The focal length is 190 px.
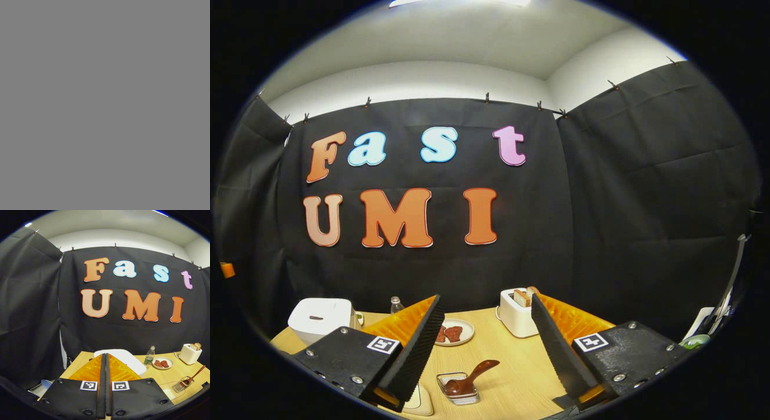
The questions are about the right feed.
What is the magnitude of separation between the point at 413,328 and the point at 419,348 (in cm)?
1.8

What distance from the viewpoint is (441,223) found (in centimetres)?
87.5

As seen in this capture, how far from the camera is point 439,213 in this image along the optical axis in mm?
876

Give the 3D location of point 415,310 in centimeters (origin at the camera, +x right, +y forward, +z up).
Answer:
(-5.5, 11.2, -8.4)

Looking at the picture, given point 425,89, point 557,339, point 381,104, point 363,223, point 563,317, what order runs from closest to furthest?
point 557,339 < point 563,317 < point 363,223 < point 381,104 < point 425,89

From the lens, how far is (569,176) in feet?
3.64

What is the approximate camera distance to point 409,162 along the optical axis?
861 millimetres

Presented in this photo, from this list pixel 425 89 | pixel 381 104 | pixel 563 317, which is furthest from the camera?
pixel 425 89

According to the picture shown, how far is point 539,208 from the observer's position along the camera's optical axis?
1023mm

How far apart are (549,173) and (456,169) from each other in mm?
544

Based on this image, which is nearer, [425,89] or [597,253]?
[597,253]

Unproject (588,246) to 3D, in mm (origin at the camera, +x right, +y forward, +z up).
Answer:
(548, 928, -223)

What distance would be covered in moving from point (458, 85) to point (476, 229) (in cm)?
139.7

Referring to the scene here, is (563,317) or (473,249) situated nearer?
(563,317)

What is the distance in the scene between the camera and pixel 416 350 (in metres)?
0.07

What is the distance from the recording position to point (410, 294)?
792 millimetres

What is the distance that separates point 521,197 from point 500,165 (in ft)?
0.75

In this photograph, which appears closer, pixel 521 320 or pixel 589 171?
pixel 521 320

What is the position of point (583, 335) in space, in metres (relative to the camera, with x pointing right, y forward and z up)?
(0.054, 0.074, -0.080)

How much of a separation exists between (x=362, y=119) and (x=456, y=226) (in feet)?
3.07

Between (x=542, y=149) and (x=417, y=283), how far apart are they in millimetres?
1105

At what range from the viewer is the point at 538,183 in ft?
3.43

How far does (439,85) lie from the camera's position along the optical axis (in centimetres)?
120.5
